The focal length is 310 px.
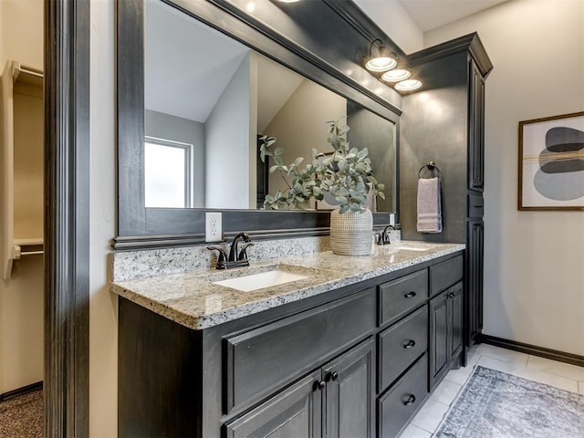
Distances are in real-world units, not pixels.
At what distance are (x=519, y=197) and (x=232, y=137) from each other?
96.1 inches

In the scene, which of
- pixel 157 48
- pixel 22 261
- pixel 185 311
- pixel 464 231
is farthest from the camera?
pixel 464 231

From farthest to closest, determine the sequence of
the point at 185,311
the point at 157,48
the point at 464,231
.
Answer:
the point at 464,231 → the point at 157,48 → the point at 185,311

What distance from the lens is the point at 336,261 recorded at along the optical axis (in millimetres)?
1535

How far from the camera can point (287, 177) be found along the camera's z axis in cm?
178

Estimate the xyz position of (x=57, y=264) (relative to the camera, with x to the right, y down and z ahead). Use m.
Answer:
(-0.69, 0.13, 0.92)

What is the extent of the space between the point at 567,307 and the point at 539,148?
1.28 meters

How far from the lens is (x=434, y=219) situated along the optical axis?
2420 mm

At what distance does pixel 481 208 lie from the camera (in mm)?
2691

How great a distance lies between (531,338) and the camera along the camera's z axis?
8.45 ft

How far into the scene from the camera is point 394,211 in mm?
2682

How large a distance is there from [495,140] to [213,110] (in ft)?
8.15

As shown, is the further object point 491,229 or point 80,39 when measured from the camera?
point 491,229

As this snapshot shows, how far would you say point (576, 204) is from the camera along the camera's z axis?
2.35 meters

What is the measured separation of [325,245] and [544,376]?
6.18 feet

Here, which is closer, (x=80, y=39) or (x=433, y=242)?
(x=80, y=39)

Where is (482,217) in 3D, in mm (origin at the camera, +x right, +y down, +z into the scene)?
(1674, -12, 2730)

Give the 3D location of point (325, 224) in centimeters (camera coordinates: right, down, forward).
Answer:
(21, 3, 196)

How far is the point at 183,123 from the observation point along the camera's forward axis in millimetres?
1286

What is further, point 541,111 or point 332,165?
point 541,111

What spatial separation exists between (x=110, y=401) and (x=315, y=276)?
2.59ft

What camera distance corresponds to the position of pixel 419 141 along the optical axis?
2.60 metres

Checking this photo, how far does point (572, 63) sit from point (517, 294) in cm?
186
